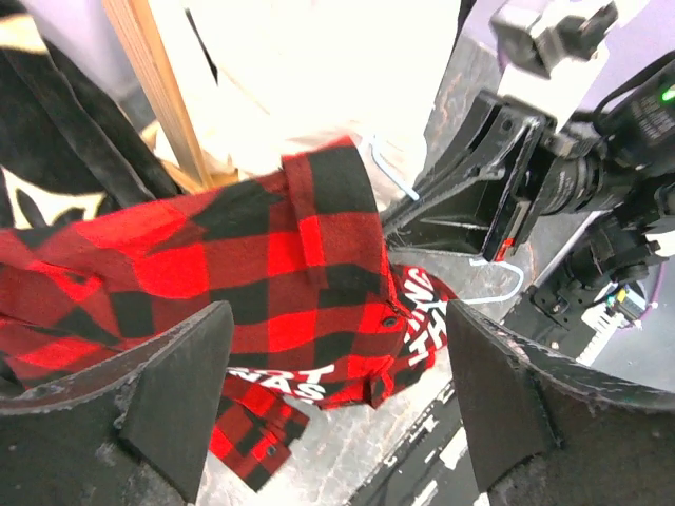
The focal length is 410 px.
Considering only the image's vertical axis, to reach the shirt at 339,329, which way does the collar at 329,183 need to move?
down
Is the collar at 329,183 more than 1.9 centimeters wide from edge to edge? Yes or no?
Yes.
